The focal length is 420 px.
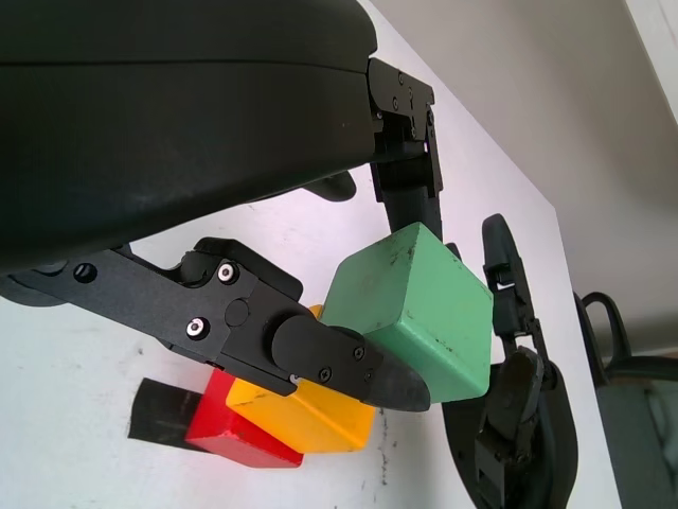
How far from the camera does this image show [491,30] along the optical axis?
0.577 metres

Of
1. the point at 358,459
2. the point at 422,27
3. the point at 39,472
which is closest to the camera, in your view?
the point at 39,472

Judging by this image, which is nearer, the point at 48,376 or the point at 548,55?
the point at 48,376

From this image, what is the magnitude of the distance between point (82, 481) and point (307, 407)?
4.21 inches

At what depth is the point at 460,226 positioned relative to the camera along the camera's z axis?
538mm

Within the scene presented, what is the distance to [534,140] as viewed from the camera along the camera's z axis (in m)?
0.752

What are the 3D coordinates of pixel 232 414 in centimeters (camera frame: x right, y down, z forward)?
(-4.8, 7.3, 18.7)

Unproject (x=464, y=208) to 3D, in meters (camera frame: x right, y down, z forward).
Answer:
(0.173, -0.059, 0.568)

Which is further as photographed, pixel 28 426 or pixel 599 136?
pixel 599 136

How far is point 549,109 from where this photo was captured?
68.7 cm

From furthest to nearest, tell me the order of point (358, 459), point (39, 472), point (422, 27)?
point (422, 27) → point (358, 459) → point (39, 472)

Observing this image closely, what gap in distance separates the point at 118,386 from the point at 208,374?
47mm

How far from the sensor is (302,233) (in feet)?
1.053

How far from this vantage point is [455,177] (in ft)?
1.893

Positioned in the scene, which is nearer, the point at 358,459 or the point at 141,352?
the point at 141,352

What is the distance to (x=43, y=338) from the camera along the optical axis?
18.3cm

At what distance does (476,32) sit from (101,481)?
65.0 cm

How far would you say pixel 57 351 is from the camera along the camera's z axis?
18.5cm

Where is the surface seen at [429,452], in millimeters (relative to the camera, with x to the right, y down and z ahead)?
(78, 172, 355)

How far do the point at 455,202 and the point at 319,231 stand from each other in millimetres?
279

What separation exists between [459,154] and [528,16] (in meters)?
0.197

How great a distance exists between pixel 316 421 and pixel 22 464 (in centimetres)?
11.9

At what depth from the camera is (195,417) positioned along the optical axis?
21.5 cm
